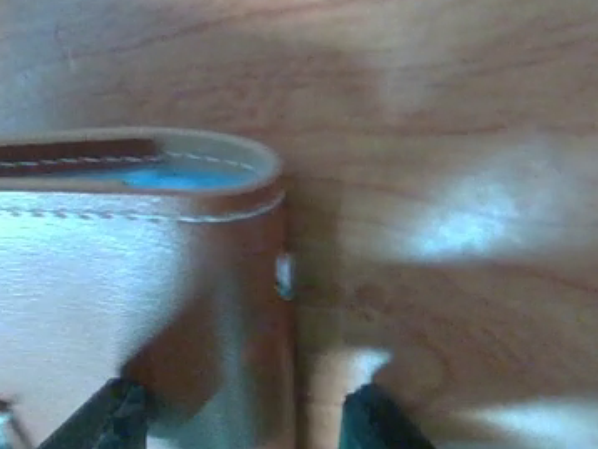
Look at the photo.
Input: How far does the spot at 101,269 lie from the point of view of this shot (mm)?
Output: 81 millimetres.
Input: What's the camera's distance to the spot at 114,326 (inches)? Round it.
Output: 3 inches.
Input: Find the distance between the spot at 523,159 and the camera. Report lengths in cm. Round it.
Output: 7 centimetres.
